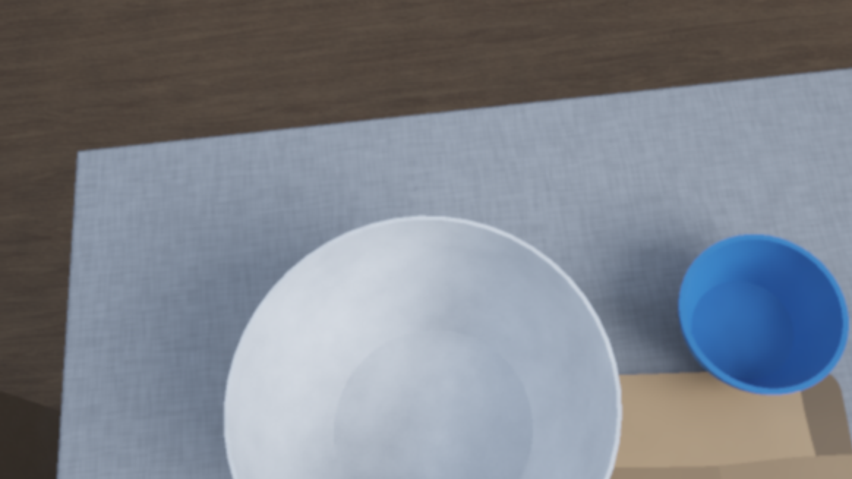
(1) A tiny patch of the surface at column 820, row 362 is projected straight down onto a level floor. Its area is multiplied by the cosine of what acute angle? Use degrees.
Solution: 74
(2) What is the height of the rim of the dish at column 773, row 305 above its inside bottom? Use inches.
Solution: 1.1
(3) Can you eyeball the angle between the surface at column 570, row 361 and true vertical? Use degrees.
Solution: 23
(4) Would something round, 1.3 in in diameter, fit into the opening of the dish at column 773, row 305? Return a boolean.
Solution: true
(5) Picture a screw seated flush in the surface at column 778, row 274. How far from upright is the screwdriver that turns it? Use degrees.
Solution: 67
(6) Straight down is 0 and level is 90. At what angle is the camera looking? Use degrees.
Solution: 23
